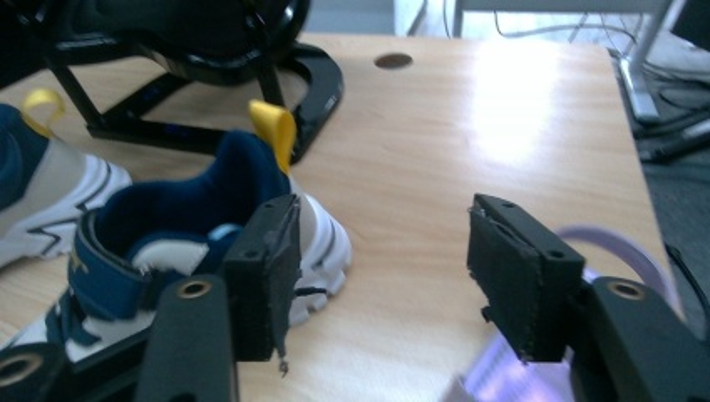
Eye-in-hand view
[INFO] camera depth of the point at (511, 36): 191.4 cm
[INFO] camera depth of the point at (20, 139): 24.5 cm
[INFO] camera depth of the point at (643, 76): 152.6 cm
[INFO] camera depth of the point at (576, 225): 25.4 cm
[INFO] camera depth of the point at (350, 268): 24.9 cm
